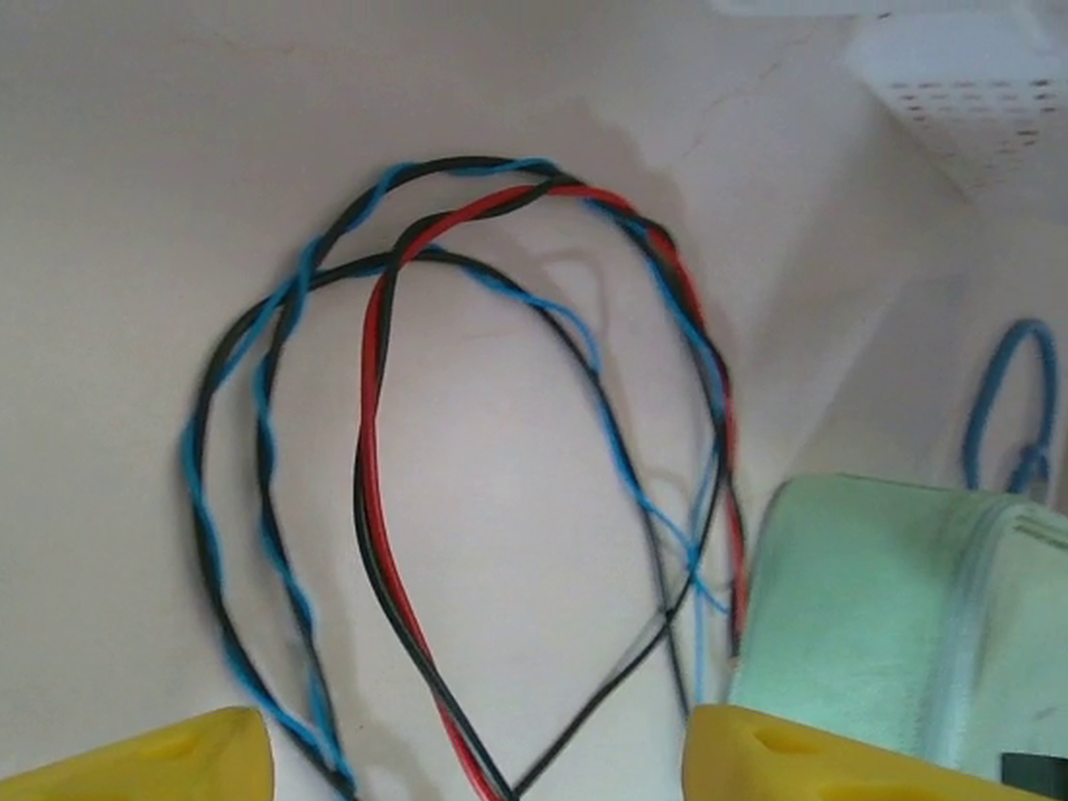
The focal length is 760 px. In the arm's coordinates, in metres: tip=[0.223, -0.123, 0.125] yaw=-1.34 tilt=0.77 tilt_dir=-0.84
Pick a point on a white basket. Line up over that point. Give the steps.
White basket: at (985, 85)
Going straight down, the gripper lands at: (172, 577)
Offset right in the image ≈ 0.307 m
Offset up in the image ≈ 0.159 m
Image right, in the arm's axes = (cos(yaw), sin(yaw)) = (cos(-1.34), sin(-1.34)) = (0.229, -0.973)
Image up, in the arm's axes = (-sin(yaw), cos(yaw)) = (0.973, 0.229)
Move = offset right × image right + offset up × image up = 0.307 × (0.229, -0.973) + 0.159 × (0.973, 0.229) = (0.225, -0.262) m
Target = tip + move = (0.223, -0.123) + (0.225, -0.262) = (0.448, -0.385) m
Distance to move = √(0.225² + (-0.262)²) = 0.345 m
Lined up already (within 0.02 m)? 0.345 ≥ 0.02, so no
